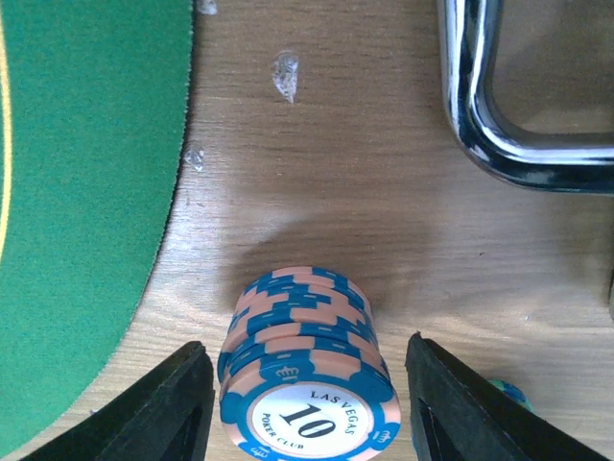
The depth of the point at (46, 183) is 3 inches.
Checking the point at (170, 138) against the point at (30, 424), the one with less depth is the point at (170, 138).
The estimated distance from the point at (590, 215) to the point at (170, 138) is 4 inches.
The distance between the camera and the point at (489, 205) comes out to 3 inches.
The Euclidean distance from the point at (348, 321) to the point at (21, 148) measures 3 inches.
